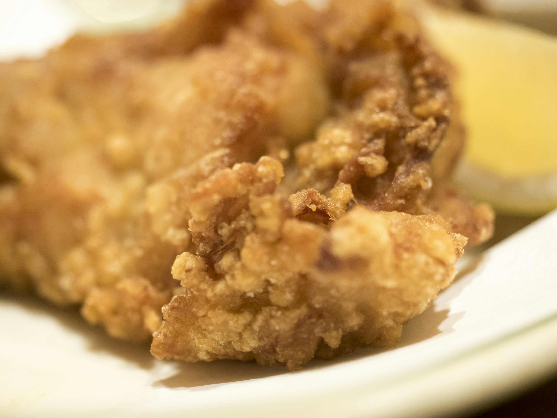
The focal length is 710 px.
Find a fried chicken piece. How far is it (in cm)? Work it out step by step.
Position in the image: (298, 272)
Edges: (174, 277), (461, 252)
Size in pixels = √((461 − 174)² + (277 − 252)²) = 288 px
Physical size ≈ 4.2 cm
Distance = focal length × physical size / size in pixels = 710 × 4.2 / 288 = 10.4 cm
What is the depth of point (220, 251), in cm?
10.7
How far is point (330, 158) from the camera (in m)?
0.120
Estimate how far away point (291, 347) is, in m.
0.104
